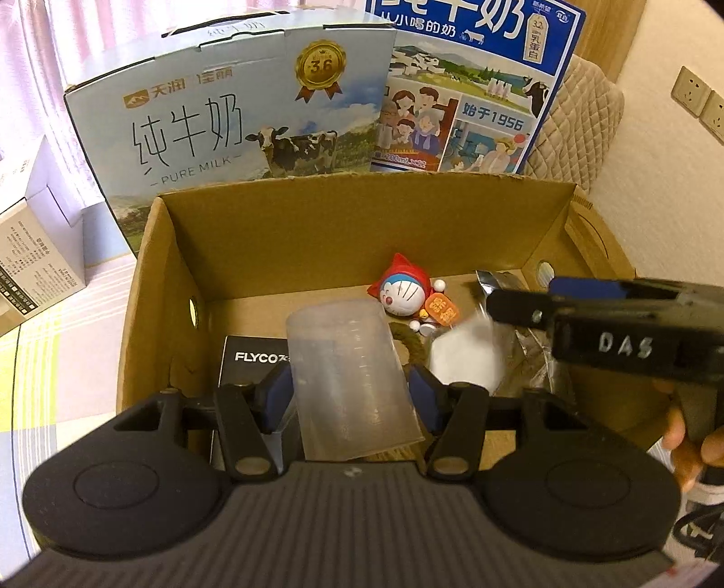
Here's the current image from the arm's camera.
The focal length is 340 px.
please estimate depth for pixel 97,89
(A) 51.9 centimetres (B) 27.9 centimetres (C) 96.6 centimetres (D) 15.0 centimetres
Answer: D
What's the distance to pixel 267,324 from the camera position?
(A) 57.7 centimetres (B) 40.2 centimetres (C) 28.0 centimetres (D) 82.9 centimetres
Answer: C
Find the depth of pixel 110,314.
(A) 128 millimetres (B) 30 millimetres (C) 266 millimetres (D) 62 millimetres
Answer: C
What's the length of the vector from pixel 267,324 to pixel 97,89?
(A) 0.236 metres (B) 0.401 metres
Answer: A
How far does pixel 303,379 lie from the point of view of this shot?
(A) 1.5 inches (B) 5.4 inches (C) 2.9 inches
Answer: B
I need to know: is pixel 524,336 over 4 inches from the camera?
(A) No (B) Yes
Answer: B
